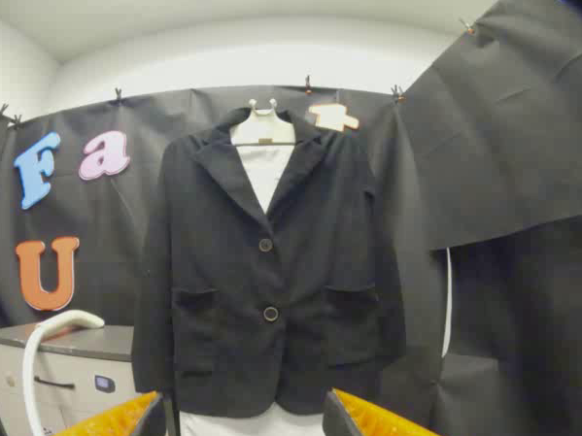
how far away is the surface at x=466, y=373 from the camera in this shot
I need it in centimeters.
78.9 centimeters
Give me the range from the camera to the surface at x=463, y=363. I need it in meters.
0.819 meters
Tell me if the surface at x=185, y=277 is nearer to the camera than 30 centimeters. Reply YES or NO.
NO
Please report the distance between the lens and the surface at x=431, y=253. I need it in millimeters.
1028 millimeters
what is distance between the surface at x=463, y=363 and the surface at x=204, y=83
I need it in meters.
1.554 meters
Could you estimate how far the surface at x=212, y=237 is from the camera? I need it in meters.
0.518 meters
